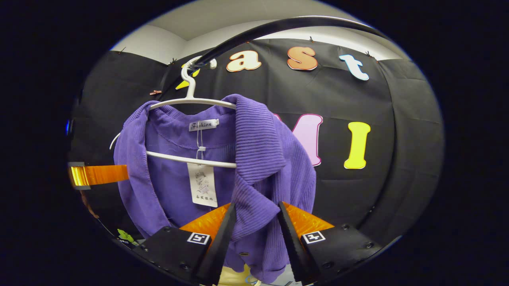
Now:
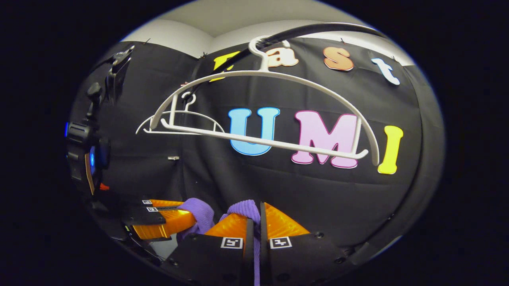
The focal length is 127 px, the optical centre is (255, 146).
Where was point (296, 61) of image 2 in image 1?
[258, 64]
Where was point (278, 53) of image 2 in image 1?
[243, 57]
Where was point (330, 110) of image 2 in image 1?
[290, 111]
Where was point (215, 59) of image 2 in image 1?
[183, 66]
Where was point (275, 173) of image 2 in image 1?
hidden
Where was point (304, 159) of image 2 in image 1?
hidden
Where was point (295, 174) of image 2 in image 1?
hidden
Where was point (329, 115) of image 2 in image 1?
[289, 116]
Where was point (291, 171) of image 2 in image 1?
hidden
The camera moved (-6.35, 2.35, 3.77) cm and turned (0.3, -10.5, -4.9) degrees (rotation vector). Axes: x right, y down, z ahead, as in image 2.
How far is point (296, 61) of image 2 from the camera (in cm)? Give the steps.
In image 1: (258, 64)
Lens distortion: too large to triangulate
Estimated depth ≈ 58.6 cm
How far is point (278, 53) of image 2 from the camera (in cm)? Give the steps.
In image 1: (243, 57)
Lens distortion: too large to triangulate
Estimated depth ≈ 62.8 cm
